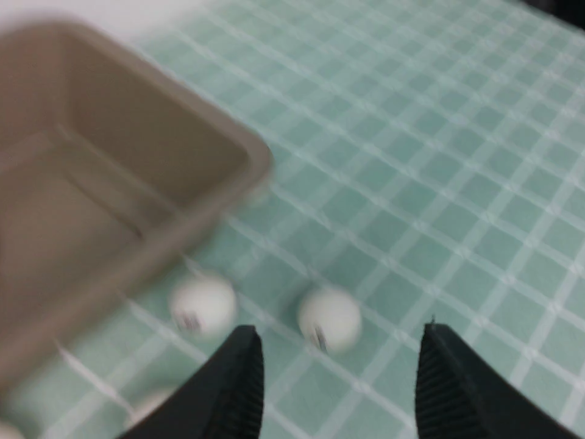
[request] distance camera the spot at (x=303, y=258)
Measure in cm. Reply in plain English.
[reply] Along the camera's viewing axis, the spot at (x=303, y=258) is 41.8 cm out.
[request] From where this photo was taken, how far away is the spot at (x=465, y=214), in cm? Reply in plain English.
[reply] Measured from the camera, the spot at (x=465, y=214) is 46.7 cm away.
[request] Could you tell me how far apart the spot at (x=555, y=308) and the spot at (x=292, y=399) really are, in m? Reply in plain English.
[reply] The straight-line distance between the spot at (x=555, y=308) and the spot at (x=292, y=399) is 0.215 m.
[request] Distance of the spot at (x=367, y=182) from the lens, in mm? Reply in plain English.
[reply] Relative to the camera, the spot at (x=367, y=182) sits at a depth of 482 mm.
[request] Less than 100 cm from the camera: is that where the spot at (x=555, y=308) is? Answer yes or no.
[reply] Yes
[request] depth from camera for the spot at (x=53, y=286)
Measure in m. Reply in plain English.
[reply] The spot at (x=53, y=286) appears at a camera distance of 0.378 m.
